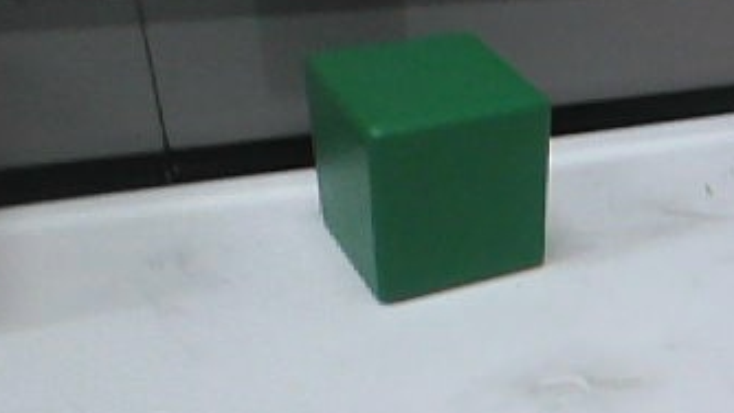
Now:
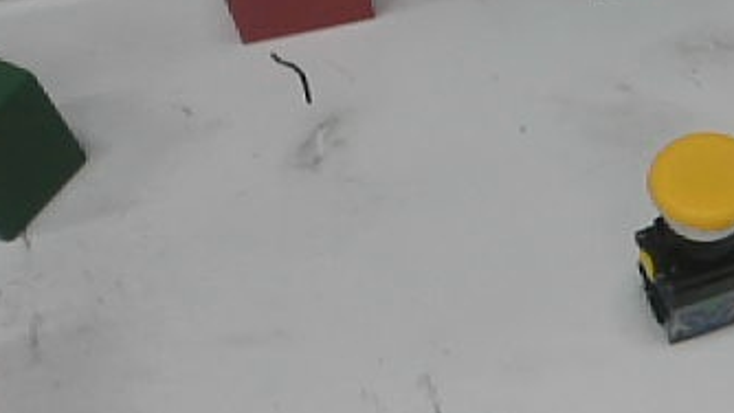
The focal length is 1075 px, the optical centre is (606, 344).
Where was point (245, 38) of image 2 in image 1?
out of view
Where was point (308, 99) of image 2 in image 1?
out of view
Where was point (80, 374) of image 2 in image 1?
out of view
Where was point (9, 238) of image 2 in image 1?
out of view
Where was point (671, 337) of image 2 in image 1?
out of view
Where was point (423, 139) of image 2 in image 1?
out of view
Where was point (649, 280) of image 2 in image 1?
out of view
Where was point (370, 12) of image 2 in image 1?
out of view
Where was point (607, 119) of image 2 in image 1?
out of view
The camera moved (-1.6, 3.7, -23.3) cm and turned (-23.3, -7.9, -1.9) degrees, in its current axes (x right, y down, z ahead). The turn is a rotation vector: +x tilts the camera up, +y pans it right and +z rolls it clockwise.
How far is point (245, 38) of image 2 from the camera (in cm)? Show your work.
Match in image 1: out of view, so can't triangulate
Depth by eye ≈ 47.7 cm
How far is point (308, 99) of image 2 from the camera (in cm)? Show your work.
Match in image 1: out of view, so can't triangulate
Depth by eye ≈ 46.3 cm
